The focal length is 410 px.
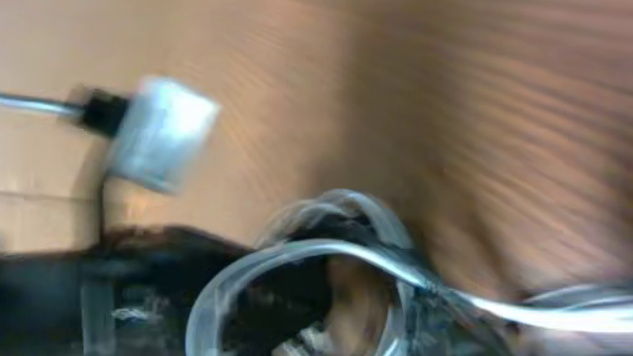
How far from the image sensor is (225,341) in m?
0.154

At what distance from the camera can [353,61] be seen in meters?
0.210

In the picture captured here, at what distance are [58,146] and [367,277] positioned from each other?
23.81 inches

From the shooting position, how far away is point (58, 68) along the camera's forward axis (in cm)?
55.5

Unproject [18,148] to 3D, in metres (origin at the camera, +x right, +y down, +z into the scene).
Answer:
(-0.454, -0.046, 0.576)

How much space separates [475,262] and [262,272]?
81 mm

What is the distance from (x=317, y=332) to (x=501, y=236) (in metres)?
0.111

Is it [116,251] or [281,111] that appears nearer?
[116,251]

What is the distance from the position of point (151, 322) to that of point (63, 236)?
25.02 inches

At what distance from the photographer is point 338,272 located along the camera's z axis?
0.200m

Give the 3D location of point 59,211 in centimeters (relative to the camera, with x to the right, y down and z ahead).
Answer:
(-42.8, 5.6, 63.4)

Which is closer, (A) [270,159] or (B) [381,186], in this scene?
(B) [381,186]

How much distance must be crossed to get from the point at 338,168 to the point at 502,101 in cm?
8.9

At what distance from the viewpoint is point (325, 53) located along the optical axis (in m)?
0.233

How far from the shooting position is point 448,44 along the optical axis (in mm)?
161

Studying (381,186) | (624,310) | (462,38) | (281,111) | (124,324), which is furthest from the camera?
(281,111)

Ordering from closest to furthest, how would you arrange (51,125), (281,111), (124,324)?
(124,324) < (281,111) < (51,125)

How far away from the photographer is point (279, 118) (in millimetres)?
272

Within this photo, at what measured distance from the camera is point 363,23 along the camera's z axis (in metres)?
0.207

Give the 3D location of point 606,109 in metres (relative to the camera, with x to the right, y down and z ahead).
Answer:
(0.077, -0.018, 0.115)

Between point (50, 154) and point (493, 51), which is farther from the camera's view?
point (50, 154)

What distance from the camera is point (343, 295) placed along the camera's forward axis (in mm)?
194

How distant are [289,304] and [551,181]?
0.359 feet
